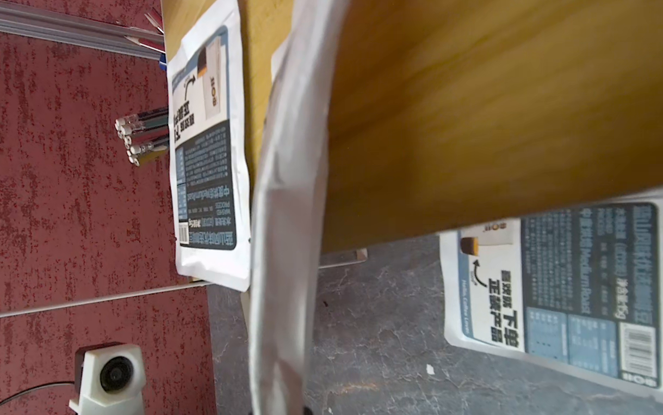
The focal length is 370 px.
Query: In the actual world, the point at (29,114) is how far from the point at (408,373), in cm? Tell me briefly.
Result: roughly 68.3 centimetres
Query: Camera distance of the point at (408,373), in cm? Tell me briefly.
Result: Approximately 30.2 centimetres.
Query: Distance from the point at (354,333) to the point at (519,205), in cm? Tell me briefly.
Result: 29.6 centimetres
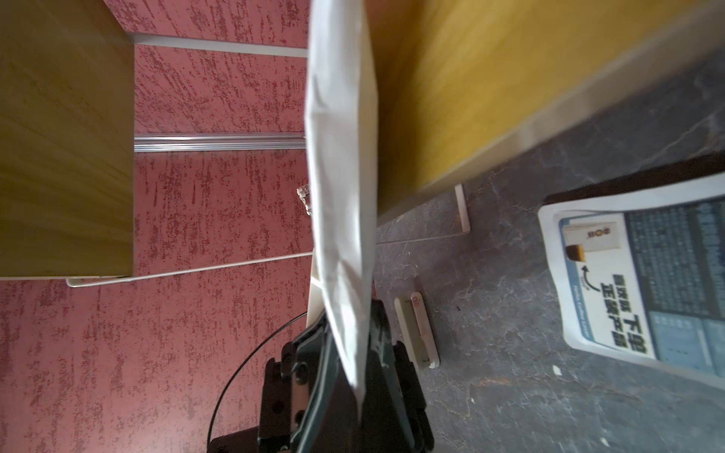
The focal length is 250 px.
Query: In the actual world, the point at (461,241) is how far from the point at (278,191), in cm? Tell me briefly.
Result: roughly 56.3 centimetres
Query: Camera distance of the point at (163,301), in cm? Tell me briefly.
Result: Approximately 60.7 centimetres.
Query: Distance from the point at (544,333) to the point at (230,140), in cm? Tell me briefly.
Result: 77.8 centimetres
